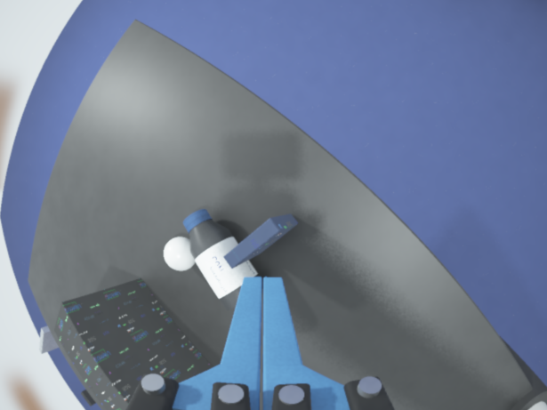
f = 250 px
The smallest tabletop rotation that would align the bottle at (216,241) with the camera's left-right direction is 54 deg.
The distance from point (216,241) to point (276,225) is 77 millimetres.
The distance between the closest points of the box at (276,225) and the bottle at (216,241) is 7 millimetres.
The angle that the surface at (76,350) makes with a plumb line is 90 deg.
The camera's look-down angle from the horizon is 73 deg.
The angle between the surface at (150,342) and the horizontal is 90 deg.
